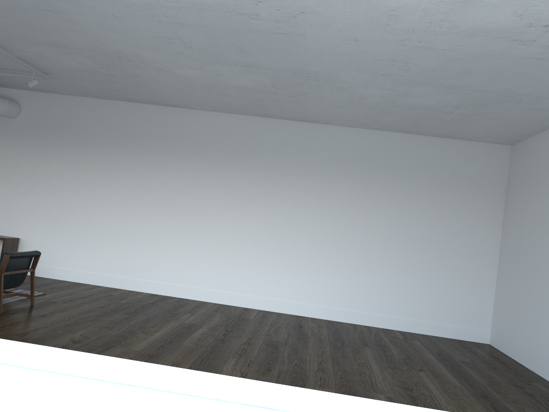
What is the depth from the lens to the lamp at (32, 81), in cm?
679.7
